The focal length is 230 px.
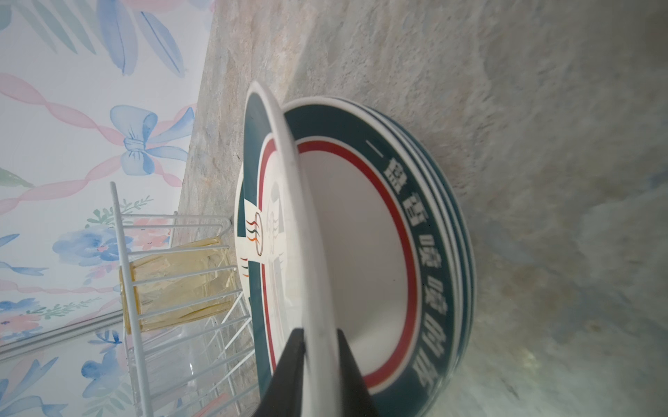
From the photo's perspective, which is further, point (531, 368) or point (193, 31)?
point (193, 31)

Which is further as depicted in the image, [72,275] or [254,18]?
[72,275]

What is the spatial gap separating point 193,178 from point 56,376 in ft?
2.544

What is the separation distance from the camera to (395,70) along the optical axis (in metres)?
0.127

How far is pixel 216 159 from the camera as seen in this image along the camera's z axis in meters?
0.330

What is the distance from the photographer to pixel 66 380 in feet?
2.223

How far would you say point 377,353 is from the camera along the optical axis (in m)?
0.114

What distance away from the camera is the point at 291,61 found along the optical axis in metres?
0.192

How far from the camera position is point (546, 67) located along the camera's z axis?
85mm

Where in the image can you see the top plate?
(289, 162)

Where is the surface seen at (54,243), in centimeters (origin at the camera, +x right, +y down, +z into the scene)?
(-54.4, 6.8, 48.6)

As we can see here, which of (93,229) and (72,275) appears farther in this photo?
(72,275)

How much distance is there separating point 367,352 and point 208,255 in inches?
8.33

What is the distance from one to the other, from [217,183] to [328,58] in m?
0.238

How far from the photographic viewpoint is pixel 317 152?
0.435ft

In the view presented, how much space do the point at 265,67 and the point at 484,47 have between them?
18.0 cm

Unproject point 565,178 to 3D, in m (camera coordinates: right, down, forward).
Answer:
(0.090, -0.010, 0.084)

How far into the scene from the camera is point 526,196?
3.63 inches
